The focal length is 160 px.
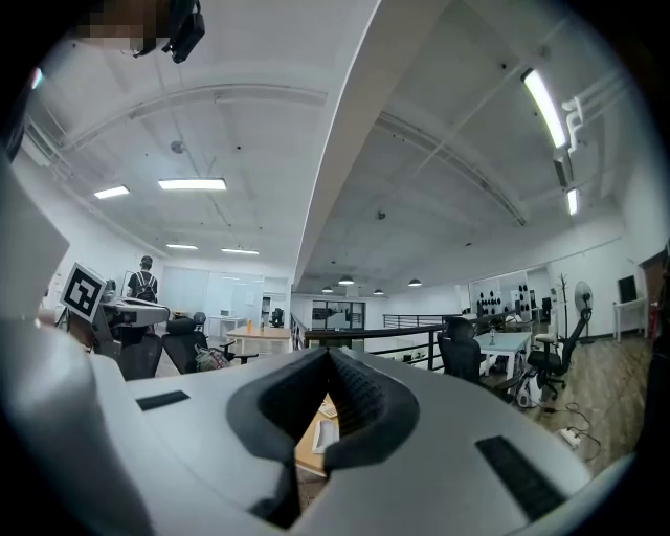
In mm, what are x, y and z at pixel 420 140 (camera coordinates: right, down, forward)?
(1216, -1772, 1638)

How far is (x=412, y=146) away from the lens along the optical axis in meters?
1.86

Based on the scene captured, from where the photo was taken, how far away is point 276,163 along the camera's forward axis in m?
2.45

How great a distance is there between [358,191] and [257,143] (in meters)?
2.02

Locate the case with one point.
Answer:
(327, 433)

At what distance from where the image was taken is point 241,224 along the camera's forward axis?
4.29 m

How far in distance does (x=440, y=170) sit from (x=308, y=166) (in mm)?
2360

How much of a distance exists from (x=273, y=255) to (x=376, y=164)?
4551 mm

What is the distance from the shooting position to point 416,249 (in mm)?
5139

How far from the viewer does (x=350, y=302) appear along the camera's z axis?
663.9 cm

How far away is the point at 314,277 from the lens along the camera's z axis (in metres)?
6.51

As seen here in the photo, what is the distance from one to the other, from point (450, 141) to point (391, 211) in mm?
2015

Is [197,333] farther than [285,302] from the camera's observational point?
No

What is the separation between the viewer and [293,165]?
2.53 m

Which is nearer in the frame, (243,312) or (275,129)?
(275,129)

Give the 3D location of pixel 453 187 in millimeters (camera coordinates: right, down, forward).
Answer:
(2446, -1643, 2487)

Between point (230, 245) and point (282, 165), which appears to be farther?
point (230, 245)

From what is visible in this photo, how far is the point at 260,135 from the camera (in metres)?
1.87
